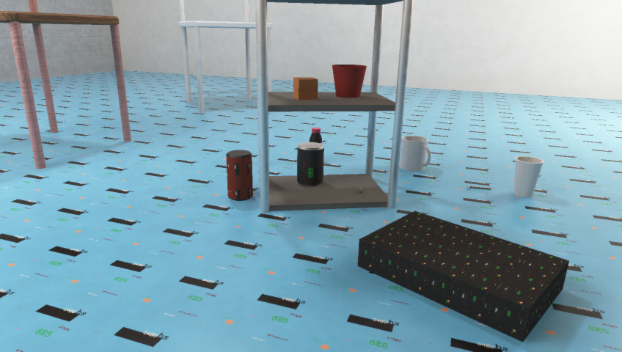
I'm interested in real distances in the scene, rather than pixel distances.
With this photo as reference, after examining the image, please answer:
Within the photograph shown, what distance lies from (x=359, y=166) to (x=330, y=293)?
0.750m

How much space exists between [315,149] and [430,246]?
0.478 meters

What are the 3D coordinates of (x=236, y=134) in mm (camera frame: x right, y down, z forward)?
(-316, -176, 1855)

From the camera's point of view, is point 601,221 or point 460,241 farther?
point 601,221

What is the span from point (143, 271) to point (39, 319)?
6.96 inches

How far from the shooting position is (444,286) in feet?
2.321

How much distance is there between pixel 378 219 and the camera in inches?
41.01

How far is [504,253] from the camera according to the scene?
77.2 cm

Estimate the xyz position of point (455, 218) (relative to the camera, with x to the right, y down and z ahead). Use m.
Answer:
(0.348, 0.104, 1.054)

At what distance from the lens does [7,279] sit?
768 mm

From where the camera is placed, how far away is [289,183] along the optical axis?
1228 mm

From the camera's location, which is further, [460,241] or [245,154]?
[245,154]

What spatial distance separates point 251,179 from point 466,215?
1.807 ft

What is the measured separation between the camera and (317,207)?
109.3 centimetres

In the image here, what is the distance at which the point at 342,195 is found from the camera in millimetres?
1148

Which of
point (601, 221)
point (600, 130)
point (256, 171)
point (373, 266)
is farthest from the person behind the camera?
point (600, 130)

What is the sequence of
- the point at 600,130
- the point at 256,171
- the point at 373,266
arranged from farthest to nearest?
the point at 600,130, the point at 256,171, the point at 373,266

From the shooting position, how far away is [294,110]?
1.007m

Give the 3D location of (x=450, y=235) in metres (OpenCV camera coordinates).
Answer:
(0.268, 0.113, 0.838)

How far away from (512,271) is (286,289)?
0.375 m

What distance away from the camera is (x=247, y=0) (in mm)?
2606

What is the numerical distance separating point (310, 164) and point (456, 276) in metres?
0.574
